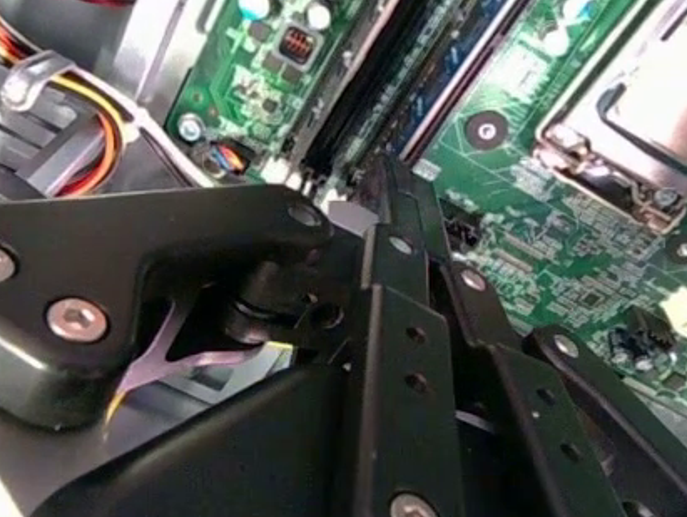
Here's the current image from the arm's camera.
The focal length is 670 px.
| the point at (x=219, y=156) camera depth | 19 cm |
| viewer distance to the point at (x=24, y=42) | 17 cm |
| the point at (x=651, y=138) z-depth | 18 cm |
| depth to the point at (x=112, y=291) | 8 cm |
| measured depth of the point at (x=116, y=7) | 19 cm |
